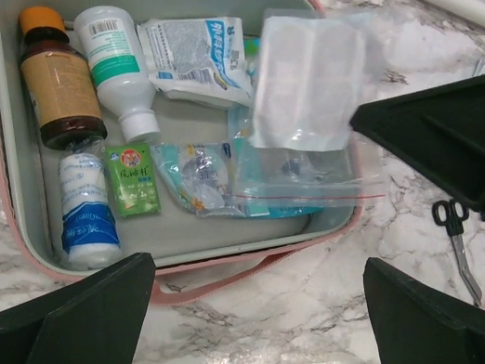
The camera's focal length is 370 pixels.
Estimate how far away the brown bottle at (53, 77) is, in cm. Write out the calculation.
Physical size ≈ 4.3 cm
Edges: (27, 85), (88, 67)
Apparent size = √((88 - 27)² + (85 - 67)²) = 64 px
Distance from the camera = focal length · physical size / apparent size = 370 · 4.3 / 64 = 24.9 cm
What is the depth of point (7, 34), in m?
0.24
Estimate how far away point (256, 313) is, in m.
0.35
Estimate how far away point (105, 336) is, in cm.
10.8
